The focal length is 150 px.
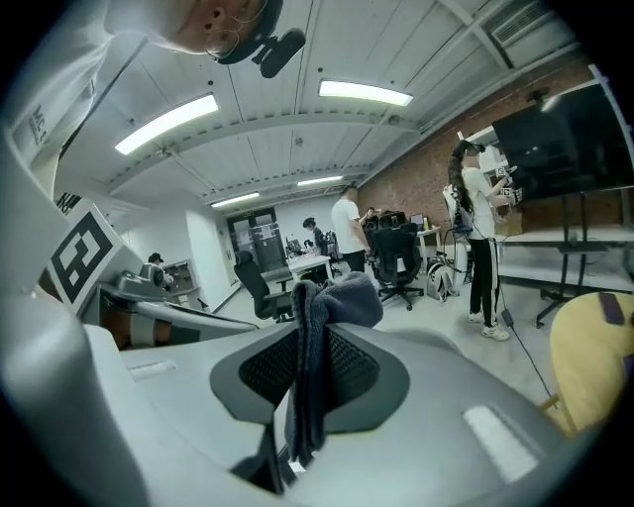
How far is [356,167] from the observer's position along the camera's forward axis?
12.974 feet

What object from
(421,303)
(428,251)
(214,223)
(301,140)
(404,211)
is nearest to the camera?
(421,303)

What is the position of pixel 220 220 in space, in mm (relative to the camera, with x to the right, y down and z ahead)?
(-3027, -930, 4310)

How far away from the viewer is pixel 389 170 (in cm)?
337.7

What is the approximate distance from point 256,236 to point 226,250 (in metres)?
1.059

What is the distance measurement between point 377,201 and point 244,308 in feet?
14.882

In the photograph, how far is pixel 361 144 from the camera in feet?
8.833

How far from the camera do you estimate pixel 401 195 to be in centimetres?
324.2

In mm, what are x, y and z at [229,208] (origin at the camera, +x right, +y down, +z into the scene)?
(-2751, -1316, 4365)

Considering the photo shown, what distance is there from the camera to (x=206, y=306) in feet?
8.334

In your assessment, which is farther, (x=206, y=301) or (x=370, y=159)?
(x=370, y=159)

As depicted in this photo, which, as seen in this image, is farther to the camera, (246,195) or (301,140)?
(246,195)

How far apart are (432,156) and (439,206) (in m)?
0.962

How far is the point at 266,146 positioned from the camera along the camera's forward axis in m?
2.248

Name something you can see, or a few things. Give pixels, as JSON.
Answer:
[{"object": "cloth", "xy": [314, 347]}]

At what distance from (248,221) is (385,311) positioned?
4668 mm

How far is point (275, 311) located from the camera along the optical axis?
142.0cm

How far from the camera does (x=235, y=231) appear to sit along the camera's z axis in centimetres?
465.0
